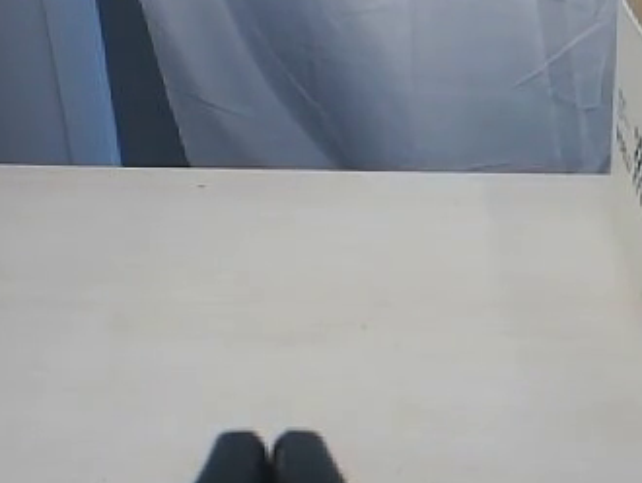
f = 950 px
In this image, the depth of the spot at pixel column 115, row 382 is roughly 47.6cm.
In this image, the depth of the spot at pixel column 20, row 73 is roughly 110.2cm.
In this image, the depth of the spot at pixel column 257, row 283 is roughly 56.1cm.
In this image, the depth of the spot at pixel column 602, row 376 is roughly 47.2cm.
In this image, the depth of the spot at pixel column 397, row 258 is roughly 58.3cm.
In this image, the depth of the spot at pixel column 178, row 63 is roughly 97.0cm.
